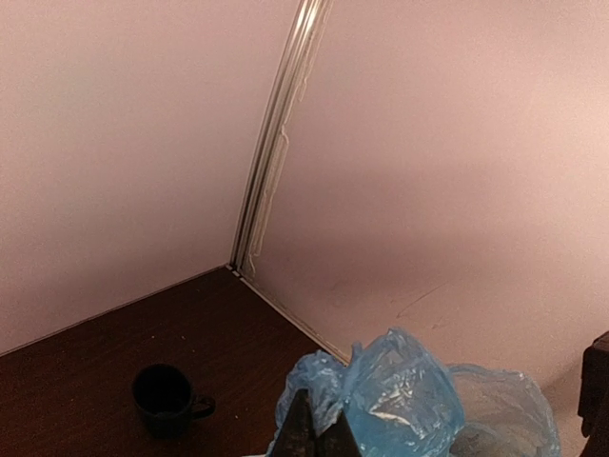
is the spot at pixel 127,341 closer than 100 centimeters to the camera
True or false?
true

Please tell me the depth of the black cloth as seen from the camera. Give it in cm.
no black cloth in this image

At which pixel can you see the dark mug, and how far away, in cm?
166,402, 41.8 centimeters

